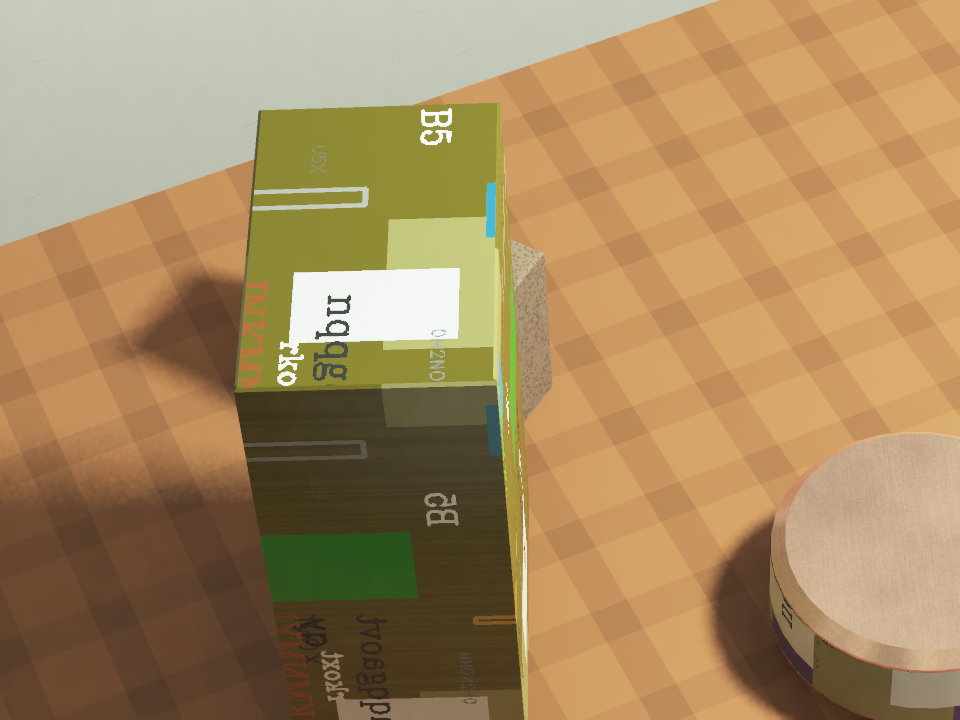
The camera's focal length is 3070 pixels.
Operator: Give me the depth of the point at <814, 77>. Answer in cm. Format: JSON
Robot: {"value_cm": 103.9}
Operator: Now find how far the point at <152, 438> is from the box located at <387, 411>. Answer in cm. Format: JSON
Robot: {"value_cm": 21.8}
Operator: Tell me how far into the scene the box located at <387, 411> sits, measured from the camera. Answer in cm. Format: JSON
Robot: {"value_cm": 74.8}
